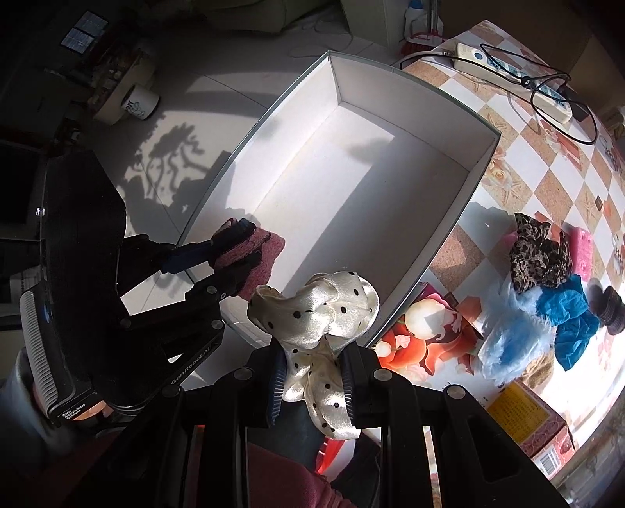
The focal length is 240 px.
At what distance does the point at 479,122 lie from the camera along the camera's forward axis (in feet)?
0.507

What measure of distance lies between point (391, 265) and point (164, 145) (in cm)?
156.8

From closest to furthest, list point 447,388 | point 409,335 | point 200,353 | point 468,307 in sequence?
1. point 447,388
2. point 200,353
3. point 409,335
4. point 468,307

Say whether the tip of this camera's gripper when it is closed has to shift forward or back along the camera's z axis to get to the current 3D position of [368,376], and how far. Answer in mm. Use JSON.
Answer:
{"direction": "back", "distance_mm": 48}

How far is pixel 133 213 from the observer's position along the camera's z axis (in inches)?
48.27

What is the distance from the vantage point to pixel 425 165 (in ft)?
0.830

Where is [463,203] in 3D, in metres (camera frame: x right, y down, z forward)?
(0.119, -0.051, 0.163)

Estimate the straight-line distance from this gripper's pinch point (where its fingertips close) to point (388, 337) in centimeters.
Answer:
10.2

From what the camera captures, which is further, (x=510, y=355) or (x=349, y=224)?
(x=349, y=224)

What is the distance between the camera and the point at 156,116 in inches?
48.45

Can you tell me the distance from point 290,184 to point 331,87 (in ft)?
0.468

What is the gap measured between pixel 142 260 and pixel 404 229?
258 mm

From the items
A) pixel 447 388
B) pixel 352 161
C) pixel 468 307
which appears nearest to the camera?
pixel 447 388

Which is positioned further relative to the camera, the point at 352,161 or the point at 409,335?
the point at 352,161

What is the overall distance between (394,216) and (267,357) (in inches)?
8.86

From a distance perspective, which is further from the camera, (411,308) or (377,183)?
(377,183)

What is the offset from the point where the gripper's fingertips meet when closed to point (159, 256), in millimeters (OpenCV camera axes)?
(-116, -44, 24)

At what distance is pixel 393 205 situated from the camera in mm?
264

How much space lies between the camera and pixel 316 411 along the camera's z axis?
0.106 m

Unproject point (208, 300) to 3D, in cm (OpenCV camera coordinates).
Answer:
(-6.7, 2.1, 14.0)

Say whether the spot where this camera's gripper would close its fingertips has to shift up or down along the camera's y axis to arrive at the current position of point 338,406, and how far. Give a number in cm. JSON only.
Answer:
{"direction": "down", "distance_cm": 3.1}

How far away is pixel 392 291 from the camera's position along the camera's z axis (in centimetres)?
26.2

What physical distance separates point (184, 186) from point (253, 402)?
129.3 centimetres

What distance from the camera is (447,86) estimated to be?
9.51 inches

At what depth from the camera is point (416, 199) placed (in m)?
0.257

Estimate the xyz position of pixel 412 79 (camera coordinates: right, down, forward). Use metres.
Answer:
(0.096, -0.184, 0.168)

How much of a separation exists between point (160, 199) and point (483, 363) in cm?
149.1
